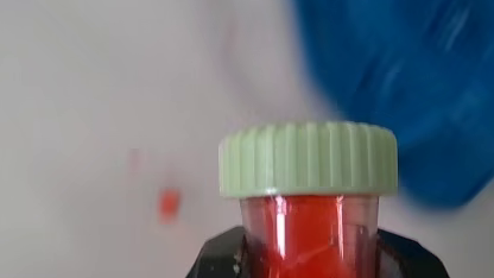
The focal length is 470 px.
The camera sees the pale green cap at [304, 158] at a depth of 8.0cm.
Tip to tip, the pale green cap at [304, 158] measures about 3.3cm.
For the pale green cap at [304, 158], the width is 1.2cm.
